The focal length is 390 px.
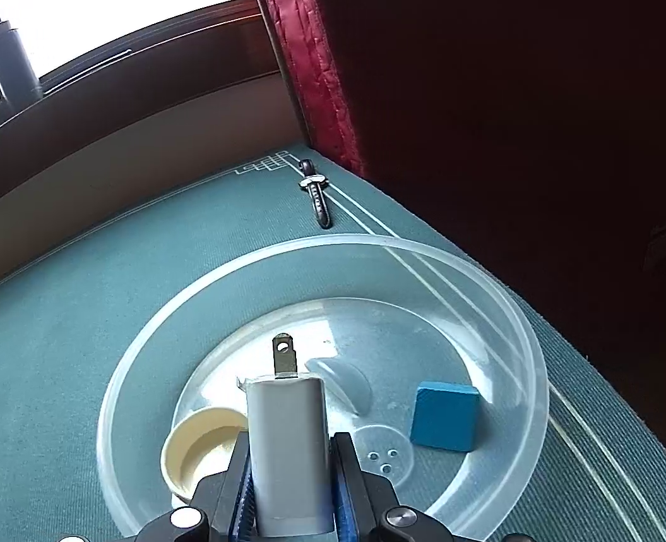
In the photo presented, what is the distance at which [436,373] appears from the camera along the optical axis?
0.204 meters

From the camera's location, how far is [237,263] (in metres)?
0.268

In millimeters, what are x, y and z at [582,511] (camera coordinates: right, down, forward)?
(118, 100, 124)

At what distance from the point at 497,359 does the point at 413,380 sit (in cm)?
4.9

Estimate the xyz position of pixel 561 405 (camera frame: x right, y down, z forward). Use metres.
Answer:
(0.123, 0.064, 0.172)

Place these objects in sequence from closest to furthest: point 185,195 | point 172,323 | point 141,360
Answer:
point 141,360 < point 172,323 < point 185,195

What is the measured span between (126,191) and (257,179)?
0.812ft

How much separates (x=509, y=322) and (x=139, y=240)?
0.414 metres

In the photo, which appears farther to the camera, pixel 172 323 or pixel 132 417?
pixel 172 323

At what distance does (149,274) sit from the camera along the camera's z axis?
357 mm

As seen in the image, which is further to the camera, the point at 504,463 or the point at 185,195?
the point at 185,195

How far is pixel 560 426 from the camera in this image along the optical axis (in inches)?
6.39

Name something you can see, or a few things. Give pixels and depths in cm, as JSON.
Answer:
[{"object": "grey plug adapter", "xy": [286, 454], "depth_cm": 9.2}, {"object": "cream round lid", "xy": [201, 451], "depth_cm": 16.2}, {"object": "blue square block", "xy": [444, 416], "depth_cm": 16.8}, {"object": "red quilted curtain", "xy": [296, 24], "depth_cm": 41.7}, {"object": "wristwatch", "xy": [316, 195], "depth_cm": 38.9}]

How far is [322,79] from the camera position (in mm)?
431

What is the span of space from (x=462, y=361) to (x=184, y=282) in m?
0.244

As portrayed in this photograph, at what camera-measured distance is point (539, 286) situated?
63.0 centimetres

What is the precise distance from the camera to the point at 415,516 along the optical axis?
0.072 meters

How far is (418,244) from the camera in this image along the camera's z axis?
25.0 centimetres
